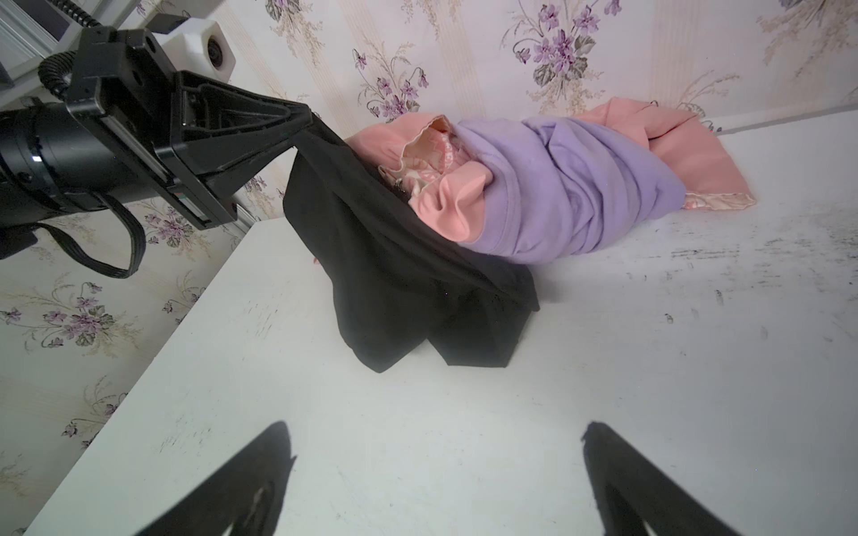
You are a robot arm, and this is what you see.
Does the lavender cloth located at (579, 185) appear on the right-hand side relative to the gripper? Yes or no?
yes

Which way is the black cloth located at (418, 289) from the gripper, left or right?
My answer: left.

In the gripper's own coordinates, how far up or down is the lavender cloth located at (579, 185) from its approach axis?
Around 28mm up, I think.

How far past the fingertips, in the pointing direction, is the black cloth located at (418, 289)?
167mm more.

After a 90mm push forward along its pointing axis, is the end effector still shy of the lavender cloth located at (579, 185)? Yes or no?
yes

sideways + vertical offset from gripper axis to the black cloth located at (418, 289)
You'd move 11mm left and 50mm down.

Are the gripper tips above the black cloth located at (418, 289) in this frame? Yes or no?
No.

